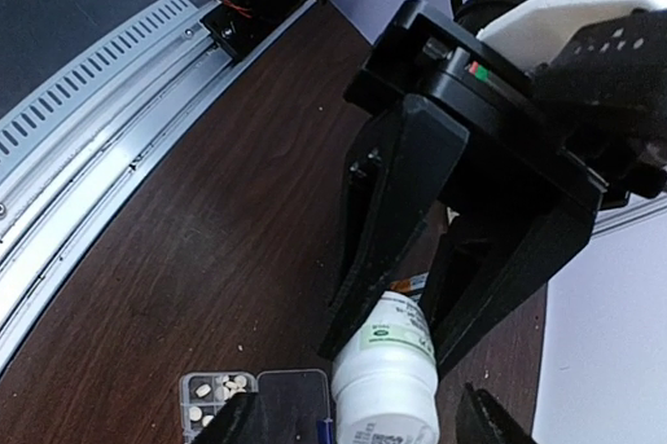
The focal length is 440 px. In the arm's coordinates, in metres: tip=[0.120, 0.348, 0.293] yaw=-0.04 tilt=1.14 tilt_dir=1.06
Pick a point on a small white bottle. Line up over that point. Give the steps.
Small white bottle: pixel (384, 385)
Spot straight below the gripper: (361, 413)
Gap right in the image ≈ 0.005 m
Gap up in the image ≈ 0.007 m
Image right, in the arm's axes = (cos(yaw), sin(yaw)) = (cos(-0.04), sin(-0.04)) = (0.999, -0.040)
Image up, in the arm's axes = (-sin(yaw), cos(yaw)) = (0.040, 0.999)
Move = gap right * image right + gap up * image up = 0.005 * (0.999, -0.040) + 0.007 * (0.040, 0.999) = (0.005, 0.007) m
Goal = tip + move = (0.120, 0.348) + (0.005, 0.007) = (0.125, 0.355) m
Distance to move = sqrt(0.005^2 + 0.007^2) = 0.009 m
Lined up already (within 0.02 m)? 0.009 < 0.02, so yes
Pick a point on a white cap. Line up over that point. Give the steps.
White cap: pixel (387, 414)
Spot straight below the gripper: (361, 413)
Gap right in the image ≈ 0.003 m
Gap up in the image ≈ 0.000 m
Image right, in the arm's axes = (cos(yaw), sin(yaw)) = (cos(-0.04), sin(-0.04)) = (0.999, -0.040)
Image up, in the arm's axes = (-sin(yaw), cos(yaw)) = (0.040, 0.999)
Move = gap right * image right + gap up * image up = 0.003 * (0.999, -0.040) + 0.000 * (0.040, 0.999) = (0.003, 0.000) m
Goal = tip + move = (0.120, 0.348) + (0.003, 0.000) = (0.123, 0.348) m
Distance to move = sqrt(0.003^2 + 0.000^2) = 0.003 m
Lined up already (within 0.02 m)? 0.003 < 0.02, so yes
